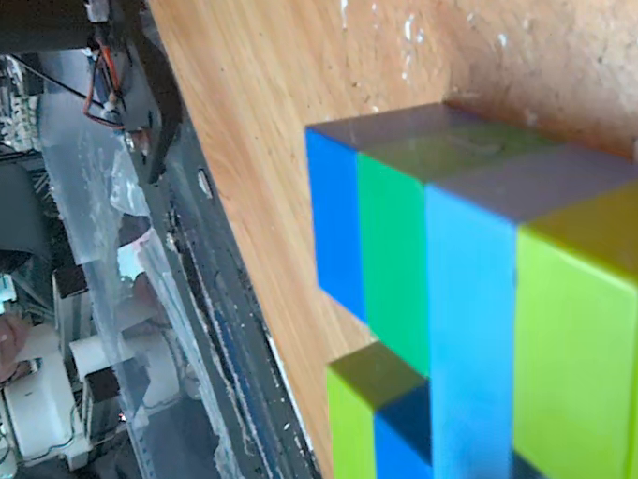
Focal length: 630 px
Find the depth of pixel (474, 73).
122 millimetres

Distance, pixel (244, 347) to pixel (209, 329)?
39 millimetres

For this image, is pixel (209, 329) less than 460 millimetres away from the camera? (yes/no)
yes

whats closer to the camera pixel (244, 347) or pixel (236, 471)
pixel (244, 347)

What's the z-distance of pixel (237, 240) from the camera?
284 millimetres

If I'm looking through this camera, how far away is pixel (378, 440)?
115 millimetres

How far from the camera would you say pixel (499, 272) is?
79 millimetres

